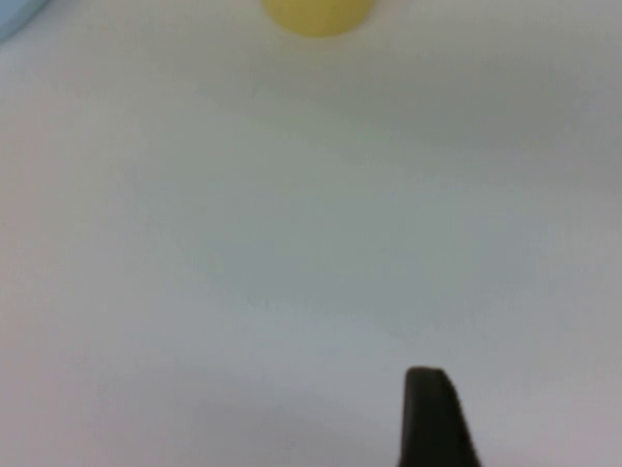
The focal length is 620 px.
Query: The plate at (6, 2) — depth in millimeters? Leave out the unit.
Result: 318
Query: camera to the spot at pixel (59, 67) distance pls
Answer in millimeters. Leave out the unit.
Result: 312
Query: If I drew a straight line from the plate at (6, 2) to the cup at (315, 4), how long would it be in millimeters? Leave out the unit.
Result: 162
Query: What's the distance from my viewpoint to the cup at (315, 4) in millimeters? Leave out the unit.
Result: 278
Query: Tell me how far into the scene the spot at pixel (242, 93) sits, measured from the camera. Answer in millimeters. Leave out the unit.
Result: 307
